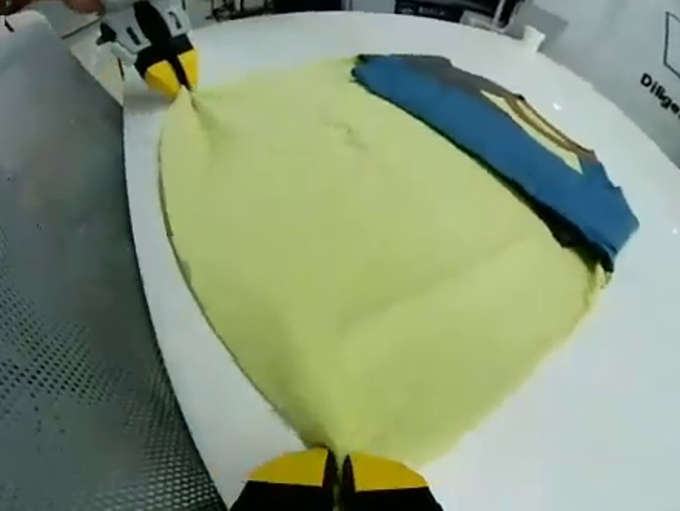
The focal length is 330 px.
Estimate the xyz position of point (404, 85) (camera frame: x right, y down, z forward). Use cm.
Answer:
(6.7, -17.9, 30.5)

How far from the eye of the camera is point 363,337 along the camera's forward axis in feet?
0.472

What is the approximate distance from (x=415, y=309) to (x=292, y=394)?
72 mm

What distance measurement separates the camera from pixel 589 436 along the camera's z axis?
0.121 m

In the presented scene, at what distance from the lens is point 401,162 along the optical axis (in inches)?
8.89

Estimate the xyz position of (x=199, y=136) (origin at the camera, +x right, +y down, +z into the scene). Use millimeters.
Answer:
(-107, -96, 227)

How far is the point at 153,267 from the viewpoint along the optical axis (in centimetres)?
15.5

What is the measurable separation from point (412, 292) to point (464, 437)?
7.5 centimetres

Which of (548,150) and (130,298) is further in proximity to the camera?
(548,150)

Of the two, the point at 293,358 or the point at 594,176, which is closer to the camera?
the point at 293,358

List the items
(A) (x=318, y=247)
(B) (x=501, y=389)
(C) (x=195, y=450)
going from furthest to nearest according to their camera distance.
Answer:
(A) (x=318, y=247) → (B) (x=501, y=389) → (C) (x=195, y=450)

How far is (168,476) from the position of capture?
9.8 cm

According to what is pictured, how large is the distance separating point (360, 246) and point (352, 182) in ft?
0.169

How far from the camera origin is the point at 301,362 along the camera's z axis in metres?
0.133

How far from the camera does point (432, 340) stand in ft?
0.482

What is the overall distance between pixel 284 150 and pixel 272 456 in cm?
19.0

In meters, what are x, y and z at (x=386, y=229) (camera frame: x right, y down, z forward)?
(0.026, -0.015, 0.185)

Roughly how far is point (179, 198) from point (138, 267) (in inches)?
2.02

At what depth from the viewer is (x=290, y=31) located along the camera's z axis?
43.1 cm

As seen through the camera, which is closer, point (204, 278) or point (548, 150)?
point (204, 278)

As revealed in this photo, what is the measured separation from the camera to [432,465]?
11.2 cm

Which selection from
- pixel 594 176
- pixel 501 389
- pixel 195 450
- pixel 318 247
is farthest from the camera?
pixel 594 176

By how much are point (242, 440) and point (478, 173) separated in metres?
0.236
